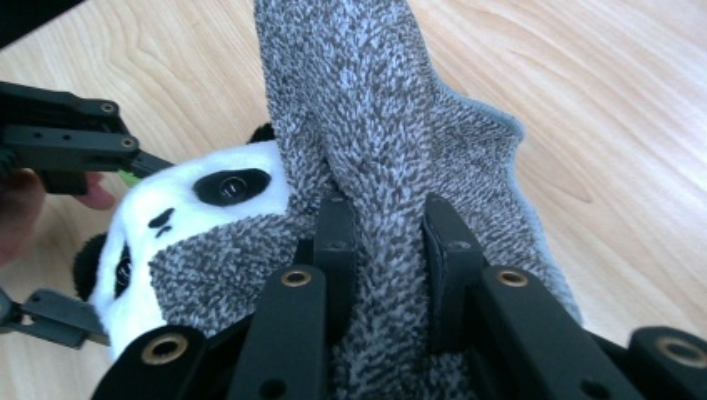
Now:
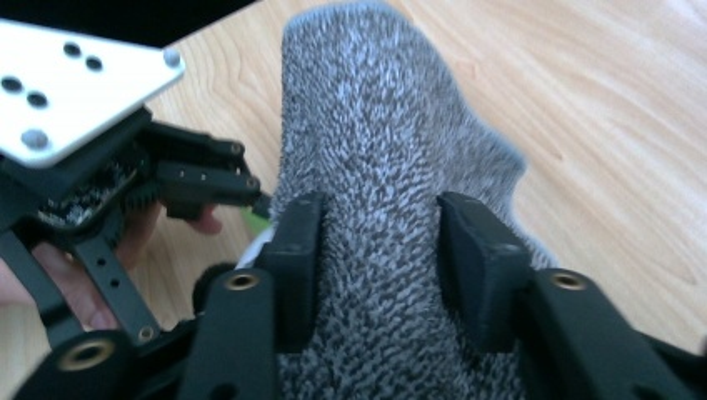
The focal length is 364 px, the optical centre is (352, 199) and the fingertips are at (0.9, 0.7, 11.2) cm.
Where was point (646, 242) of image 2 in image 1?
[546, 168]
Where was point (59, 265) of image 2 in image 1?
out of view
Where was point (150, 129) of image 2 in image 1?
out of view
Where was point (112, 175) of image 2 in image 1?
out of view
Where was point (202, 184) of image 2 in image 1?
[67, 147]
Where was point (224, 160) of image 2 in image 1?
[97, 122]
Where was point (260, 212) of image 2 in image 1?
[139, 172]
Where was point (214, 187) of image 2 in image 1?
[82, 150]
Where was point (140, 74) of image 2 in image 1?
out of view
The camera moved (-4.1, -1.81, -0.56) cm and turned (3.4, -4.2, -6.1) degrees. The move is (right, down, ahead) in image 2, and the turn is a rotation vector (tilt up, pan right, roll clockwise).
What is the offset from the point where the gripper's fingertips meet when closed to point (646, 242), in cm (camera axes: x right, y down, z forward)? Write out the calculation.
Same point in image 1: (546, 168)
Lens distortion: small
Without the rotation = (546, 168) rotated by (-3.4, 4.2, 6.1) degrees = (582, 212)
Shift in x = 582 - 646 = -64 px
Pixels from centre = 582 - 352 = 230 px
Depth = (focal length * move right - pixels from centre * move ahead) / shift = (364 * (-4.1) - 230 * (-0.56)) / (-64) = (-1492.4 - (-128.8)) / (-64) = -1363.6 / (-64) = 21.3 cm
Right of the camera: about 17.4 cm
Down from the camera: about 2.5 cm
From the fingertips = (right, down, depth) - fingertips = (17.4, 2.5, 21.3) - (0.9, 0.7, 11.2) = (16.5, 1.8, 10.1) cm
Between the fingers? no
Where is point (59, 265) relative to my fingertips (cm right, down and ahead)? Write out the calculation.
Same point in image 1: out of view, so can't triangulate
Estimated depth: about 14.7 cm
Right of the camera: about -12.0 cm
Down from the camera: about 2.7 cm
From the fingertips = (right, down, depth) - fingertips = (-12.0, 2.7, 14.7) - (0.9, 0.7, 11.2) = (-12.9, 2.0, 3.5) cm
Between the fingers? no
